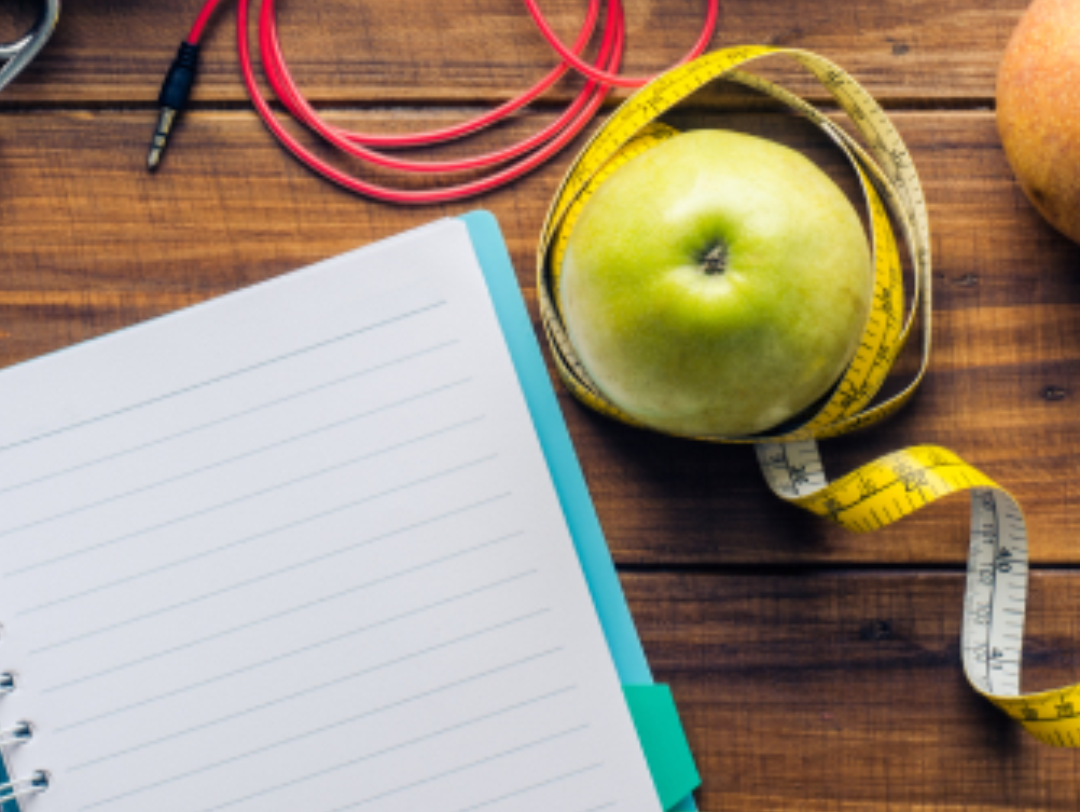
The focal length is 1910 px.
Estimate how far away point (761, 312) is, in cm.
42.9
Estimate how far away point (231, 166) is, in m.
0.493
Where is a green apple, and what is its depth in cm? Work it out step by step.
Pixel: (716, 283)
Edges: (577, 351), (858, 215)
Span in the image = sqrt((858 - 577)^2 + (351 - 215)^2) = 312 px
True span ≈ 7.1 cm
Distance = focal length * true span / span in the image = 1910 * 7.1 / 312 = 43.5 cm
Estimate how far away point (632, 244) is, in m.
0.432
